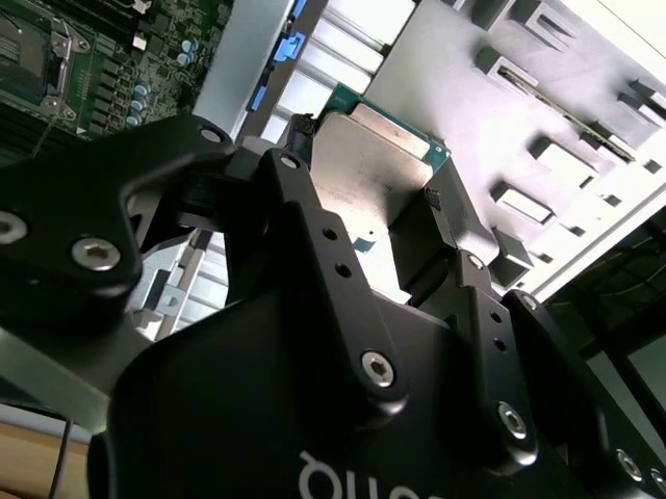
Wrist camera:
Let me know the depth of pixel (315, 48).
It's about 29.7 centimetres away.
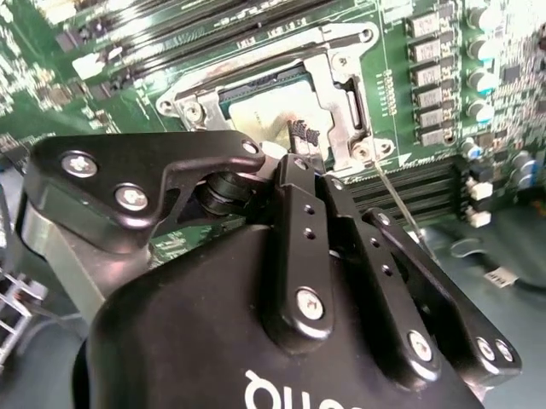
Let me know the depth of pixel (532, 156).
It's about 17.7 centimetres away.
